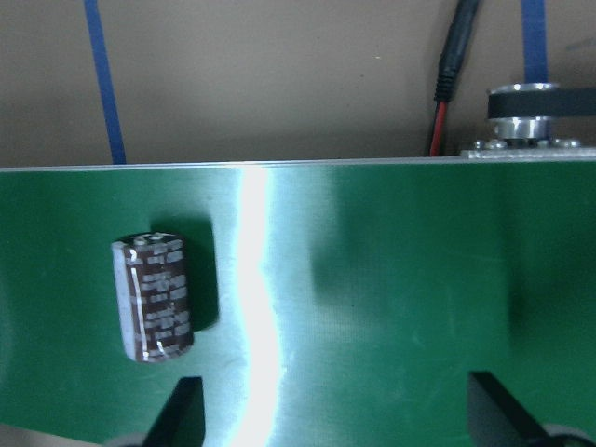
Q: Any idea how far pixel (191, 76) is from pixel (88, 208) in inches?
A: 3.9 inches.
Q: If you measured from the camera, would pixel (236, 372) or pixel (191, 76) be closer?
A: Pixel (236, 372).
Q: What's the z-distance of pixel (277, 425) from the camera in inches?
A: 7.9 inches.
